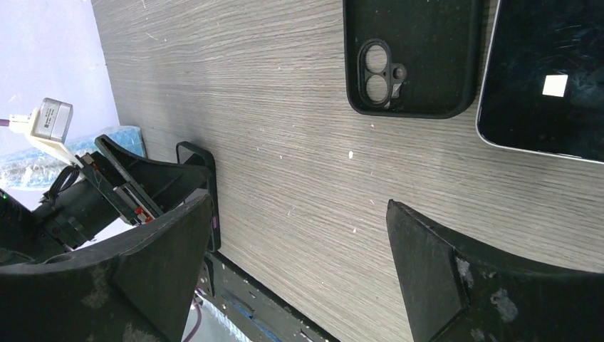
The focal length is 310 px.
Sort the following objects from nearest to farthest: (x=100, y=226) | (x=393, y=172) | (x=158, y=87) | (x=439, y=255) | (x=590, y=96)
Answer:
(x=439, y=255) < (x=590, y=96) < (x=393, y=172) < (x=100, y=226) < (x=158, y=87)

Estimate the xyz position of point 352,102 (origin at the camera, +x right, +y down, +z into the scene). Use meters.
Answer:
(0.032, -0.046, 0.201)

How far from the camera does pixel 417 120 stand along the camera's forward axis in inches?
7.31

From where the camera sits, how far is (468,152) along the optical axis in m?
0.170

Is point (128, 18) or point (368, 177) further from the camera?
point (128, 18)

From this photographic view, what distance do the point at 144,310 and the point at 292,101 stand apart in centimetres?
19.8

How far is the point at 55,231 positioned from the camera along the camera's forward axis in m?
0.299

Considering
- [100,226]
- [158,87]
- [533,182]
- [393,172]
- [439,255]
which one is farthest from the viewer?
[158,87]

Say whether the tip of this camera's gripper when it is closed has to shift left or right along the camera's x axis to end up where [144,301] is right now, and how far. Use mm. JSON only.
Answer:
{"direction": "left", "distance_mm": 43}

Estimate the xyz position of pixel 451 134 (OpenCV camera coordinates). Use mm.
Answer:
(84, -21, 173)

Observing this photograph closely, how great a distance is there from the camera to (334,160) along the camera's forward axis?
0.241m

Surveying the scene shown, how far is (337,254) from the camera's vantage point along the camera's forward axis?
26.6 centimetres

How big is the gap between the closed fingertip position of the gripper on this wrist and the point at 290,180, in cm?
13.7

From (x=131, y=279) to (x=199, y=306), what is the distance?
55.1cm

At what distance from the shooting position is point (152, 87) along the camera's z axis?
45.9 centimetres

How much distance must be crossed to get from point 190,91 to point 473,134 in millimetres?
322

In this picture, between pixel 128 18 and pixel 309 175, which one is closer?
pixel 309 175

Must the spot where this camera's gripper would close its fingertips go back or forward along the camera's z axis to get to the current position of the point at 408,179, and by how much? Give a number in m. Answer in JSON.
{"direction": "forward", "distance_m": 0.051}

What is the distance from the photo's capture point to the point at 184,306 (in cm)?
11.8

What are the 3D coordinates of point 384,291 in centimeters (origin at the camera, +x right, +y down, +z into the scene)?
(6.3, 9.4, 24.0)

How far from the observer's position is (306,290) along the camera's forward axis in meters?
0.315

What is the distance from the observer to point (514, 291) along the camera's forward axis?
0.060m

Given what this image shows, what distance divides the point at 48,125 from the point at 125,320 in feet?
1.001

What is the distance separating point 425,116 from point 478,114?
0.027 m

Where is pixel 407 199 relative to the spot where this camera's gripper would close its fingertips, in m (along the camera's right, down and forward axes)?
(0.072, 0.001, 0.055)

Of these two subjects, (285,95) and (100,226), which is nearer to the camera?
(285,95)

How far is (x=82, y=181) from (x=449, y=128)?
1.134 ft
